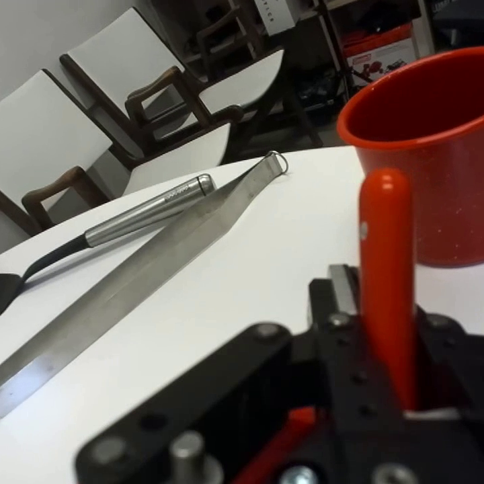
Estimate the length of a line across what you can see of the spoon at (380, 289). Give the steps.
Physical size: about 1.3 cm
Endpoints: (360, 290), (414, 289)
Size in pixels = sqrt((414 - 360)^2 + (290 - 289)^2) = 54 px
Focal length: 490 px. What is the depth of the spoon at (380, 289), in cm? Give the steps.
Distance = focal length * physical size / size in pixels = 490 * 1.3 / 54 = 11.8 cm
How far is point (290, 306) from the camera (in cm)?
28.2
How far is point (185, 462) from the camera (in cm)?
8.4
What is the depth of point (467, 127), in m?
0.198
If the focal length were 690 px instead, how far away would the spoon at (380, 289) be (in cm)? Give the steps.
Distance = focal length * physical size / size in pixels = 690 * 1.3 / 54 = 16.6 cm
